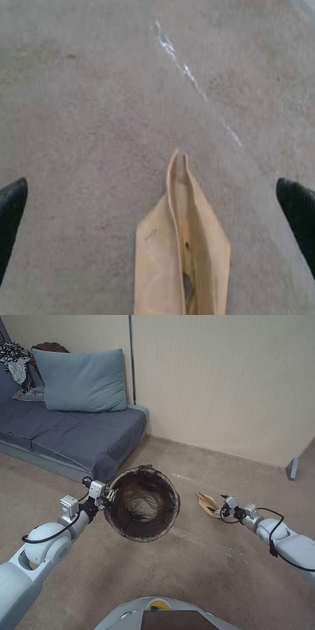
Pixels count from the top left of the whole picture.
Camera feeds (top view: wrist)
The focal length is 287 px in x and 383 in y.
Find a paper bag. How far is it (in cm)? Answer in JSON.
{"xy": [182, 282], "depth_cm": 25.2}
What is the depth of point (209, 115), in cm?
39.9
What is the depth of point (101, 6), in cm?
46.6
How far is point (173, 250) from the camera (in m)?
0.28
